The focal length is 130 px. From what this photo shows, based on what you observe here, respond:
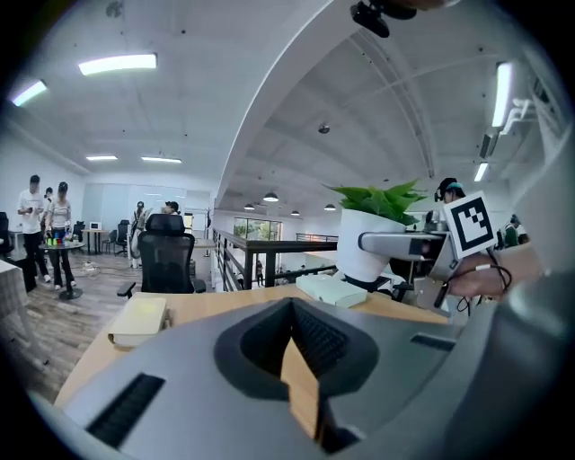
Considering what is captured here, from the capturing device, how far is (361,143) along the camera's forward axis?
2999mm

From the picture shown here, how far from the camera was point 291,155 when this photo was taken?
4073 mm

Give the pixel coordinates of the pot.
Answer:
[352, 241]

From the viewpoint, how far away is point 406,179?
4099 millimetres

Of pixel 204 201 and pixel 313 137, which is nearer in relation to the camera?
pixel 313 137

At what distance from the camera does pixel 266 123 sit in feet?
8.91

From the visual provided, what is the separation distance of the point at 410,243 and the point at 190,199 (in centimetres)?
566.8

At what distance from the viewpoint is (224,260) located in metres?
1.84

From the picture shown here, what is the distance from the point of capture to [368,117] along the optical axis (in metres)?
2.07

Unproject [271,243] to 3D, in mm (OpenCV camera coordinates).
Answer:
(-101, 83, 852)

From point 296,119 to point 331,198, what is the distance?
4765 mm

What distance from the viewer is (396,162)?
3.39 meters

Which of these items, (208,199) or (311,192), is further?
(311,192)

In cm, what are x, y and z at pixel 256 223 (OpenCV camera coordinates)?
(-179.7, -44.1, 768.4)

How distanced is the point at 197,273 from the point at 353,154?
5433 millimetres

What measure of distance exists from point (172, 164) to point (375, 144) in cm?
645.4

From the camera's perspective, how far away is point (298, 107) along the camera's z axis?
2186 mm
